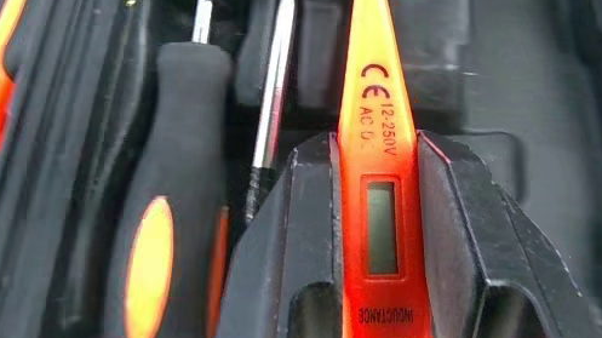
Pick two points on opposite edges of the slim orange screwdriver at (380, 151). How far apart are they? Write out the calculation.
True size ~ 1.5 cm
Edges: (339, 152), (417, 151)
Size in pixels = sqrt((417 - 339)**2 + (152 - 151)**2) = 78 px
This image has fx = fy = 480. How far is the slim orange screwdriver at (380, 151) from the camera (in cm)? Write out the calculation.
Depth = focal length * true size / size in pixels = 480 * 1.5 / 78 = 9.2 cm
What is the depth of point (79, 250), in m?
0.107
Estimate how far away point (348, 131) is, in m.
0.095
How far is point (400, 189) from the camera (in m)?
0.091
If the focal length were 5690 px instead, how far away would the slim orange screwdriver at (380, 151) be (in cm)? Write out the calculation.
Depth = focal length * true size / size in pixels = 5690 * 1.5 / 78 = 109.4 cm
